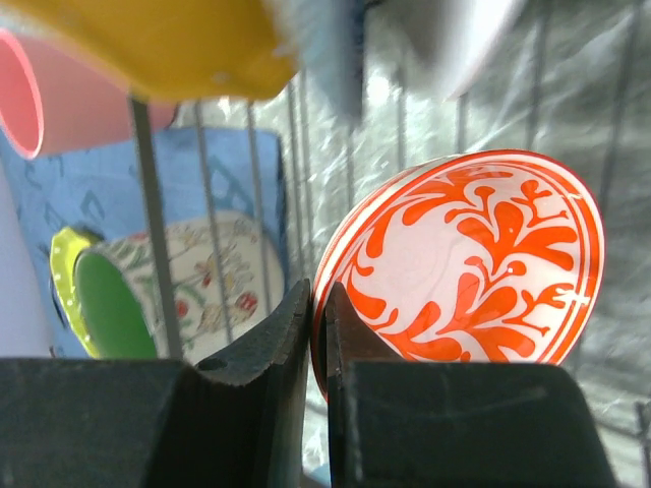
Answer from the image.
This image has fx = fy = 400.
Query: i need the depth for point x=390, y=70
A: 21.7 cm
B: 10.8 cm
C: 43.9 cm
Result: A
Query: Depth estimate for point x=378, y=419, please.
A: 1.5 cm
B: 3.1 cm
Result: B
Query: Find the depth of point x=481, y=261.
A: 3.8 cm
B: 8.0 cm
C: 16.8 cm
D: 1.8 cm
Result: C
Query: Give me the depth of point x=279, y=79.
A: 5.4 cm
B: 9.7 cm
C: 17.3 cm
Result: C
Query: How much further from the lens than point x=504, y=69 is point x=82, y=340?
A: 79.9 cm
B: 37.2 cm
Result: B
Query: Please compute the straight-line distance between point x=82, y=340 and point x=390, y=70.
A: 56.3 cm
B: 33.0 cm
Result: A
